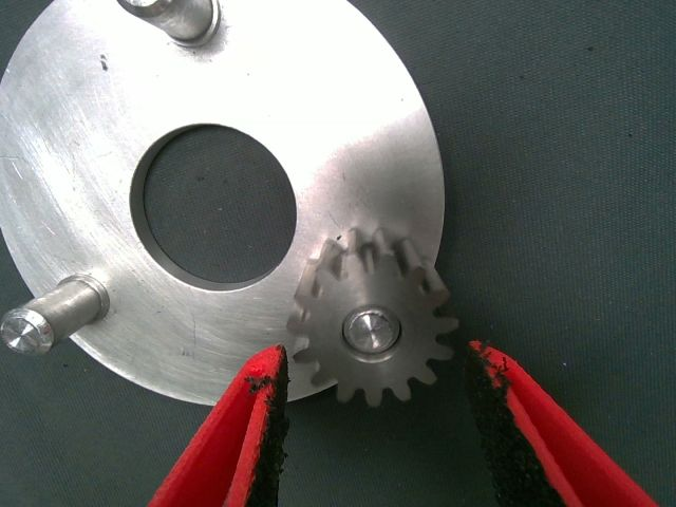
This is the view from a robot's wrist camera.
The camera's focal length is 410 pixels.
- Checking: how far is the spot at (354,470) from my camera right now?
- 0.154 metres
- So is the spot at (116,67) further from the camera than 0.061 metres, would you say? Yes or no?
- yes
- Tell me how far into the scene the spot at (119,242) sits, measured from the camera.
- 0.127 metres
